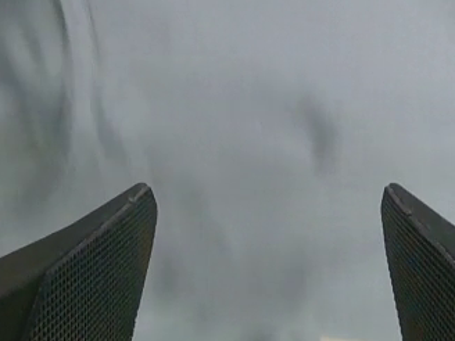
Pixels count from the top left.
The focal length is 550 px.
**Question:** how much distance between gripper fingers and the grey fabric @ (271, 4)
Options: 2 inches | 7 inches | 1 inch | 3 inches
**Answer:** 7 inches

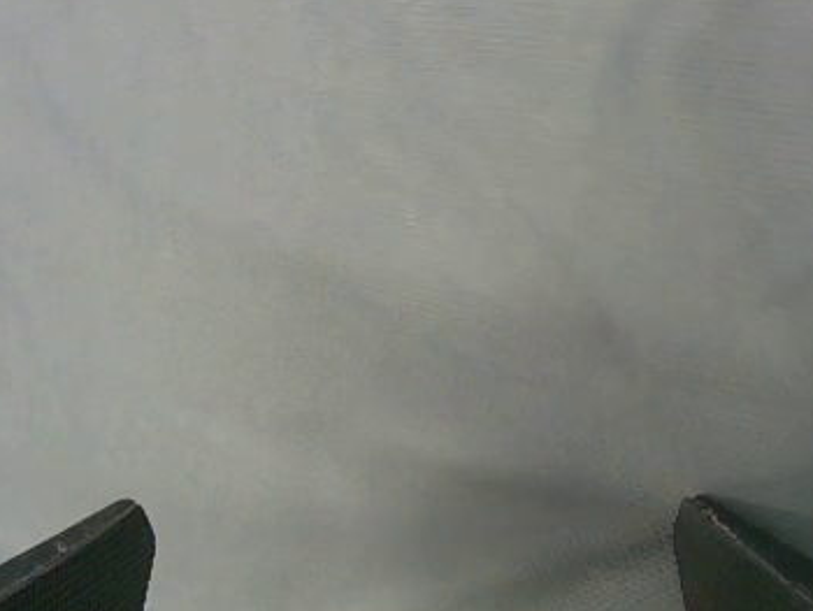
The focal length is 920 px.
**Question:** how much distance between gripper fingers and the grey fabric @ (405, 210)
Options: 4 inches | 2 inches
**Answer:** 2 inches

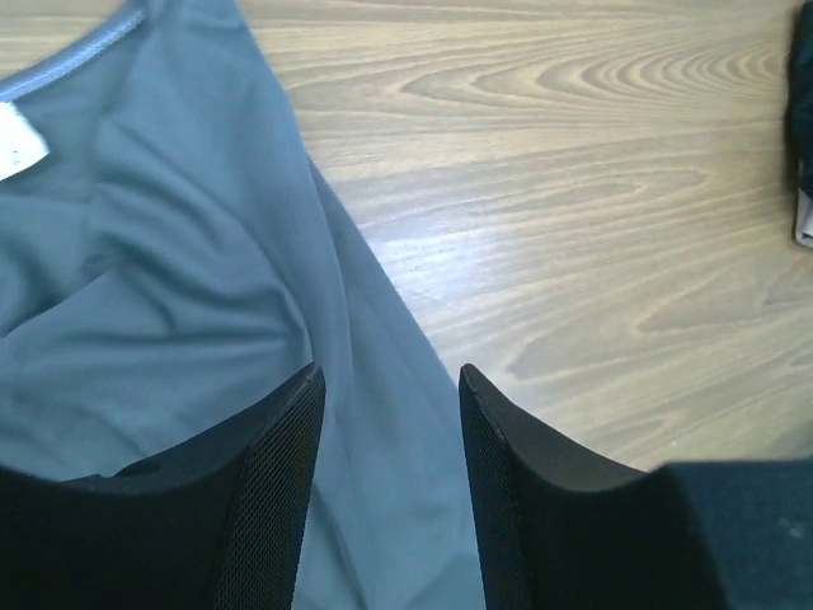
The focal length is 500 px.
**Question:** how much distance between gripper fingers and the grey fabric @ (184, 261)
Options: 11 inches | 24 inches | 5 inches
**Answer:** 5 inches

